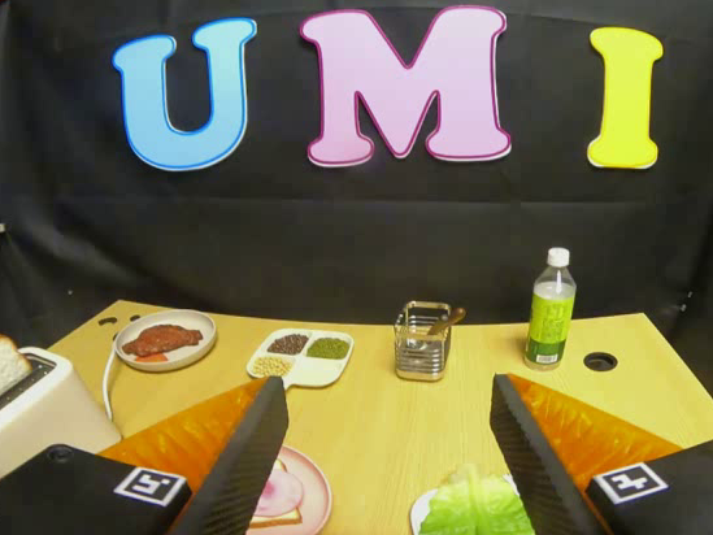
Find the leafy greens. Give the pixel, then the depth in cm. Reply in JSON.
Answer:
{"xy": [474, 520], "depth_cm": 35.4}

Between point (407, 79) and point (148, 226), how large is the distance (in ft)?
2.180

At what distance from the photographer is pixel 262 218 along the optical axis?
840 mm

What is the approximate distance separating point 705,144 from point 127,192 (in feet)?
4.290

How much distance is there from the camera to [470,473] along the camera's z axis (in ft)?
1.341

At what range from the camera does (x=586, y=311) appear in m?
0.857

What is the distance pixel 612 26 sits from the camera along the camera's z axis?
58.7cm

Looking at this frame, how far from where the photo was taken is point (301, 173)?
0.786 metres

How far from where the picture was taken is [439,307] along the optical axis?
0.683 m

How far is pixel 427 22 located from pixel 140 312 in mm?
942

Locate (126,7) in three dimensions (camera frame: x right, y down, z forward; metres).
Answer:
(-0.542, -0.629, 0.674)

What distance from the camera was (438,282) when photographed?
851 millimetres

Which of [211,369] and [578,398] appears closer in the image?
[578,398]

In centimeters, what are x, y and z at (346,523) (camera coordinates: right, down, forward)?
(-2.0, 32.7, 38.9)

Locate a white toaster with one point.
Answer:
(27,414)

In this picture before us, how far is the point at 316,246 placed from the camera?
2.785 ft

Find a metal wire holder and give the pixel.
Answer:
[422,342]

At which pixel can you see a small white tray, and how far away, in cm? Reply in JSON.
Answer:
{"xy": [420, 514], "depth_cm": 38.9}

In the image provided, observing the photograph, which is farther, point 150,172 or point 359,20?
point 150,172

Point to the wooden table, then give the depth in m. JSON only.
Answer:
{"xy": [386, 427], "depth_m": 0.550}

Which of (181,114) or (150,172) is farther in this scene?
(150,172)

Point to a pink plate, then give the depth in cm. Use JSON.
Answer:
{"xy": [308, 505], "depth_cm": 40.1}

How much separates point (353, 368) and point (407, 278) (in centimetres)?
25.4
